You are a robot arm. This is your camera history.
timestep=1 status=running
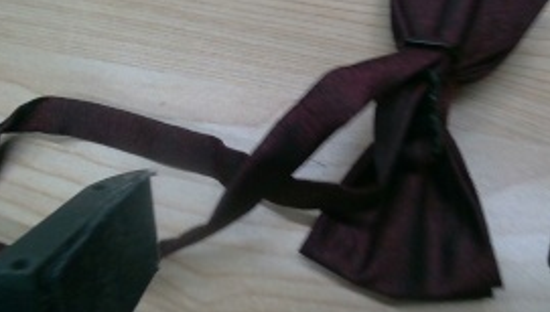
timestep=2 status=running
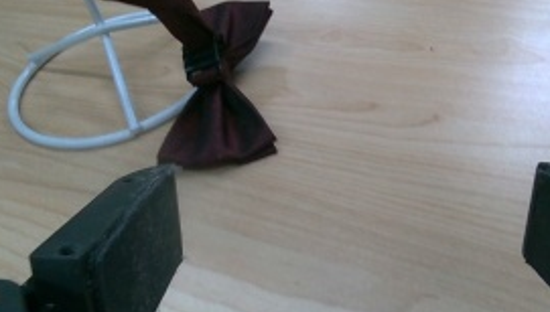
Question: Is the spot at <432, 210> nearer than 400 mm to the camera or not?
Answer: yes

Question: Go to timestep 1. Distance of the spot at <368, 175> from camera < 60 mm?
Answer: no

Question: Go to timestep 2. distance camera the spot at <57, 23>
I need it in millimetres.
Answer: 352 mm

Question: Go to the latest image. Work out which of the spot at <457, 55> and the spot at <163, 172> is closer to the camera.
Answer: the spot at <163, 172>

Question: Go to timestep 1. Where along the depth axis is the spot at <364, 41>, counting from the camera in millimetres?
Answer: 160 mm

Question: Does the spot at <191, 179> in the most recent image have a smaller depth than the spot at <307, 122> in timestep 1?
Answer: no

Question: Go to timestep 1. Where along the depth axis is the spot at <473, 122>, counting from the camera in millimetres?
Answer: 142 mm

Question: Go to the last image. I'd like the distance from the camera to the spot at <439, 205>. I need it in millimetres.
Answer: 179 mm

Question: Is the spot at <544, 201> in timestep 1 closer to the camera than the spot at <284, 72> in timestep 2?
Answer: yes

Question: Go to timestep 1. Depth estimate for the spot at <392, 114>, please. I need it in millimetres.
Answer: 124 mm

